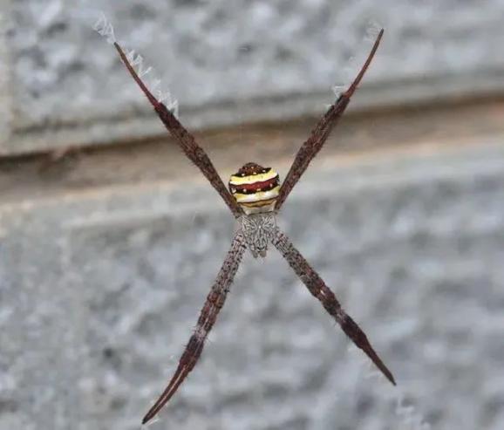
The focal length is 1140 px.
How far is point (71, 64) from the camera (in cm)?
15.6
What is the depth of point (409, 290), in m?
0.173
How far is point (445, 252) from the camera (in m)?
0.173
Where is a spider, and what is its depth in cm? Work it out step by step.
Pixel: (257, 228)
Opposite edges: (149, 419), (379, 32)
Span in the image = sqrt((379 - 149)**2 + (419 - 32)**2) = 450 px
Real span ~ 5.9 cm
Distance from the camera = focal length * real span / span in the image = 1140 * 5.9 / 450 = 14.9 cm
